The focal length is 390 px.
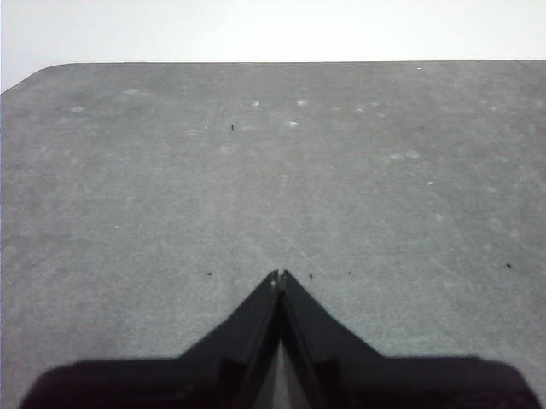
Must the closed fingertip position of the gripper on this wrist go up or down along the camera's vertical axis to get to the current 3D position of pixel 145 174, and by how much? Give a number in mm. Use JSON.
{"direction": "up", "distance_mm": 58}

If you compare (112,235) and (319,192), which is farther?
(319,192)

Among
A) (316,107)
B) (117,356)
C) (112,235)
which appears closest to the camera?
(117,356)

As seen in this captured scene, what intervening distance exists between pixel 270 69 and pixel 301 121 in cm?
21.8

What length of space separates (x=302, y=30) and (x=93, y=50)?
1.203 ft

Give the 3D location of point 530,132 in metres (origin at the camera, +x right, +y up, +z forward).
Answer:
(0.301, 0.087, 0.467)

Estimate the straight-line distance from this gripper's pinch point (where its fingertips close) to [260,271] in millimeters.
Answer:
151

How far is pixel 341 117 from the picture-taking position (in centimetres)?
50.5

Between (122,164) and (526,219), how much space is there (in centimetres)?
38.6

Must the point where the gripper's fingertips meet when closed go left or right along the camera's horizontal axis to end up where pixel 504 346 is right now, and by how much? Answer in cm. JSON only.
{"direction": "right", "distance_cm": 13.4}

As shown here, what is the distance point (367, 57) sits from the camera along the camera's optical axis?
2.315ft

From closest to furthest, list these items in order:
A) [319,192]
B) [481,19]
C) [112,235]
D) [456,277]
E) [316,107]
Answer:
[456,277] < [112,235] < [319,192] < [316,107] < [481,19]

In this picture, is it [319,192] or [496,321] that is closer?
[496,321]

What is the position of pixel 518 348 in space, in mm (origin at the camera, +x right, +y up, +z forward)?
(142, -85, 232)

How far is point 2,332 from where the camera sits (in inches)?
9.48

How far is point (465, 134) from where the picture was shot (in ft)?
1.523

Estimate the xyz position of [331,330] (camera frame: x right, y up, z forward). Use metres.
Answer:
(0.012, -0.029, 0.089)

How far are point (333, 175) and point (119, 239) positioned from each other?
207mm

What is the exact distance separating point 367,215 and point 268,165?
0.122m

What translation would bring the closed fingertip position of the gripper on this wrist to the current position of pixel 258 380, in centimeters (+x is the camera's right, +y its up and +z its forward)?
(-0.5, -1.3, -4.3)

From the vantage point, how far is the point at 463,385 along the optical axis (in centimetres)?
5.3

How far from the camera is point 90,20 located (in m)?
0.652

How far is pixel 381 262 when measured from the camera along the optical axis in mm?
289

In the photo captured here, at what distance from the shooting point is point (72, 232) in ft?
1.041

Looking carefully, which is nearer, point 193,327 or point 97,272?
point 193,327

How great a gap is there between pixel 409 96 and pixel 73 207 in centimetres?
45.9

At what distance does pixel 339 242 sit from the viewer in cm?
30.8
